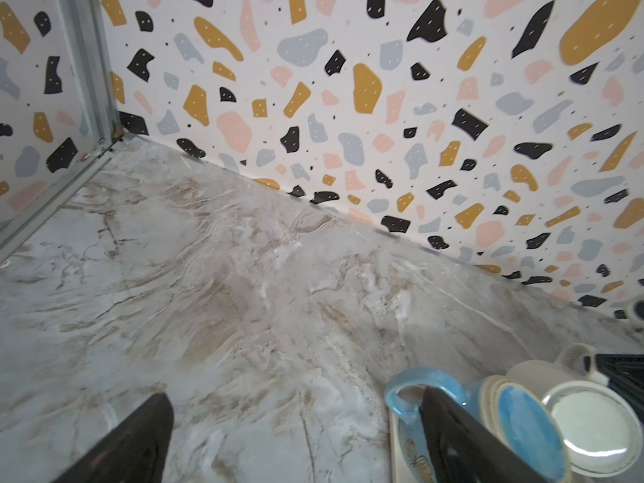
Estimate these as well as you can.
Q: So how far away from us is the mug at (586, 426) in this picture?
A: Roughly 27.0 cm from the viewpoint.
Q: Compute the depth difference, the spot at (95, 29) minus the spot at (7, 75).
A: Roughly 6.4 cm farther from the camera.
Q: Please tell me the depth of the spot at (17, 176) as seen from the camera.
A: Looks like 30.6 cm.
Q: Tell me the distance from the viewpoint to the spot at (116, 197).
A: Depth: 33.9 cm.
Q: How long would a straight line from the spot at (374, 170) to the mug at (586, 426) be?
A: About 37.5 cm apart.
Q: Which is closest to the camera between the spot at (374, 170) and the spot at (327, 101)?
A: Looks like the spot at (327, 101).
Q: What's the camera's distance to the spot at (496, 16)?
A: The depth is 33.6 cm.
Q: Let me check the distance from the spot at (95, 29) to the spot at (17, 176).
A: Around 20.1 cm.
